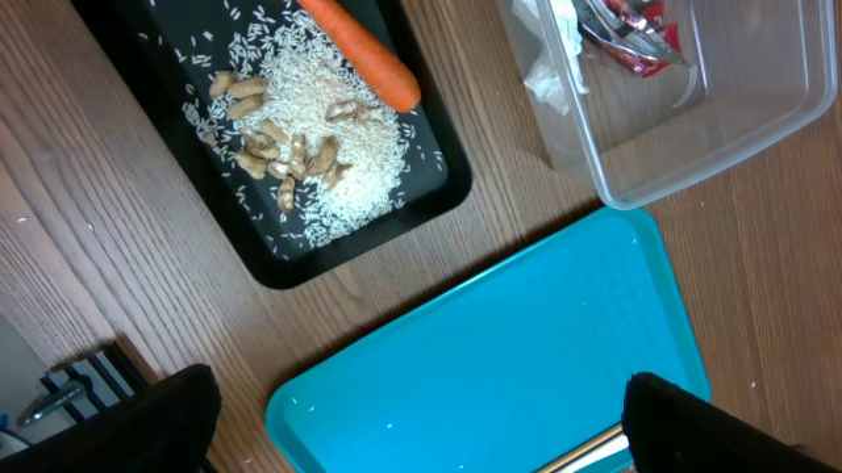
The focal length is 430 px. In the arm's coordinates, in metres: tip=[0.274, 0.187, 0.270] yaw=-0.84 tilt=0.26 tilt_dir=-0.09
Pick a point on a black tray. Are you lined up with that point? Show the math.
Black tray: at (282, 260)
Where the gripper would land: (358, 189)
Offset right in the picture ≈ -0.067 m
Offset up in the picture ≈ -0.060 m
Picture right, in the arm's axes = (cos(yaw), sin(yaw)) = (cos(-0.84), sin(-0.84)) = (0.667, -0.745)
Picture up, in the arm's axes = (-sin(yaw), cos(yaw)) = (0.745, 0.667)
Move = offset right × picture right + offset up × picture up = -0.067 × (0.667, -0.745) + (-0.060) × (0.745, 0.667) = (-0.089, 0.010) m
New position = tip + move = (0.274, 0.187) + (-0.089, 0.010) = (0.185, 0.197) m
Distance to move = √((-0.089)² + 0.010²) = 0.090 m
Lined up (within 0.02 m)? 0.090 ≥ 0.02, so no
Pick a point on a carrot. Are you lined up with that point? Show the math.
Carrot: at (384, 72)
Where the gripper would land: (358, 189)
Offset right in the picture ≈ 0.020 m
Offset up in the picture ≈ 0.088 m
Picture right, in the arm's axes = (cos(yaw), sin(yaw)) = (cos(-0.84), sin(-0.84)) = (0.667, -0.745)
Picture up, in the arm's axes = (-sin(yaw), cos(yaw)) = (0.745, 0.667)
Move = offset right × picture right + offset up × picture up = 0.020 × (0.667, -0.745) + 0.088 × (0.745, 0.667) = (0.079, 0.044) m
New position = tip + move = (0.274, 0.187) + (0.079, 0.044) = (0.353, 0.231) m
Distance to move = √(0.079² + 0.044²) = 0.090 m
Lined up (within 0.02 m)? 0.090 ≥ 0.02, so no
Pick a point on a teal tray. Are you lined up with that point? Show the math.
Teal tray: at (478, 388)
Where the gripper would land: (358, 189)
Offset right in the picture ≈ 0.112 m
Offset up in the picture ≈ -0.206 m
Picture right, in the arm's axes = (cos(yaw), sin(yaw)) = (cos(-0.84), sin(-0.84)) = (0.667, -0.745)
Picture up, in the arm's axes = (-sin(yaw), cos(yaw)) = (0.745, 0.667)
Move = offset right × picture right + offset up × picture up = 0.112 × (0.667, -0.745) + (-0.206) × (0.745, 0.667) = (-0.079, -0.221) m
New position = tip + move = (0.274, 0.187) + (-0.079, -0.221) = (0.195, -0.034) m
Distance to move = √((-0.079)² + (-0.221)²) = 0.235 m
Lined up (within 0.02 m)? 0.235 ≥ 0.02, so no
